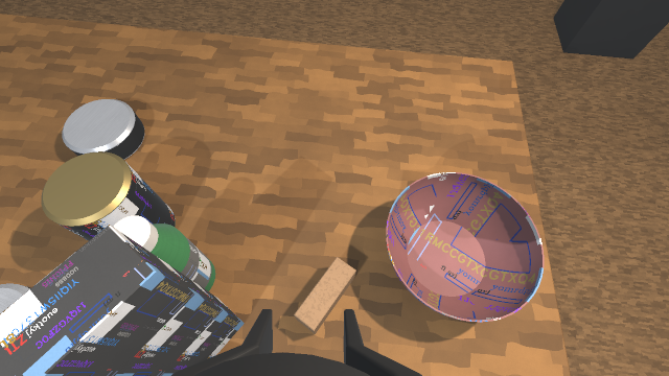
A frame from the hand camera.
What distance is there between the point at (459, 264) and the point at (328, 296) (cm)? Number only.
15.1

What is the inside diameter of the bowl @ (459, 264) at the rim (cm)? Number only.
14.7

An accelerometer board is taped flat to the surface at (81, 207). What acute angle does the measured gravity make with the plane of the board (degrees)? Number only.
90

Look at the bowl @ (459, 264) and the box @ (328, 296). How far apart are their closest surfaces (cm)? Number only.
3.6

